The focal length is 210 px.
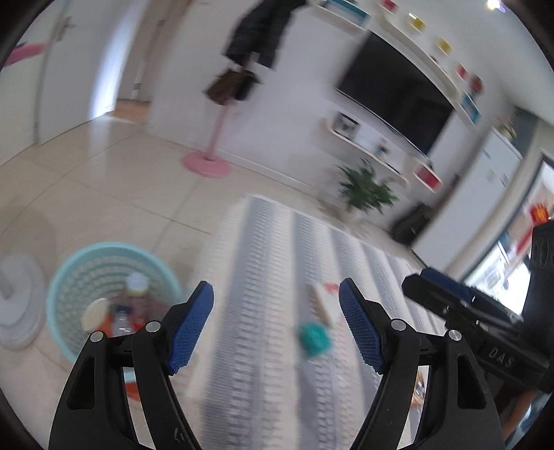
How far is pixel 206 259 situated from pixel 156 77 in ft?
10.617

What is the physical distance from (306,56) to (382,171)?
46.53 inches

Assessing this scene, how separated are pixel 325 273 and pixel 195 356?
13.19 inches

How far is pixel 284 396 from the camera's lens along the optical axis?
0.733ft

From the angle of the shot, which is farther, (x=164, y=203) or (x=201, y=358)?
(x=164, y=203)

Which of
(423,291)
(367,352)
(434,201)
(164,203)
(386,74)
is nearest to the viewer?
(367,352)

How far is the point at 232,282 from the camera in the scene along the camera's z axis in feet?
1.121

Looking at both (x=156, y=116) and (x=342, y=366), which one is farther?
(x=156, y=116)

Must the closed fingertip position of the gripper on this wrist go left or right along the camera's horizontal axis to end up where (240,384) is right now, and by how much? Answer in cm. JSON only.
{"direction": "left", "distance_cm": 4.7}

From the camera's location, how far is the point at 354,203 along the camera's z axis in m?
1.643

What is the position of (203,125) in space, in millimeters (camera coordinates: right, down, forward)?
(-601, -828, 1504)

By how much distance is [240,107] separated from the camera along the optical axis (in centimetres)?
144.4

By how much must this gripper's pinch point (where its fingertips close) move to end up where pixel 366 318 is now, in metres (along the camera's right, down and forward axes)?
(0.038, 0.004, -0.050)

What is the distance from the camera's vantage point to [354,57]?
1126mm

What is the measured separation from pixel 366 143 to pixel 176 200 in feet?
4.982

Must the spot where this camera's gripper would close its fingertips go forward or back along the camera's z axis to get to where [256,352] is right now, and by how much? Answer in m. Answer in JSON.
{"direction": "forward", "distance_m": 0.133}

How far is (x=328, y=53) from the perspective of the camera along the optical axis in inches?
46.19

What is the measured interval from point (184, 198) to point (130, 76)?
268.3 cm

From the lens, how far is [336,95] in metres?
1.381

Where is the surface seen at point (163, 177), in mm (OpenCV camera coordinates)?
(-696, -314, 1150)

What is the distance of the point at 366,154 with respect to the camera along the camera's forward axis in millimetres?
1647

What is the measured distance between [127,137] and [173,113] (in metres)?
0.444

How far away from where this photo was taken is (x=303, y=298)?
383 mm

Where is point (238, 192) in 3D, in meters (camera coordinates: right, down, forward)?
(-0.262, -0.240, 1.382)

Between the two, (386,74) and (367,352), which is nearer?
(367,352)

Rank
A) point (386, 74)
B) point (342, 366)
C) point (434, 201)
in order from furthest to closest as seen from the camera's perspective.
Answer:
1. point (434, 201)
2. point (386, 74)
3. point (342, 366)

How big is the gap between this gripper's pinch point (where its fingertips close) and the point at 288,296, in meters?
0.258
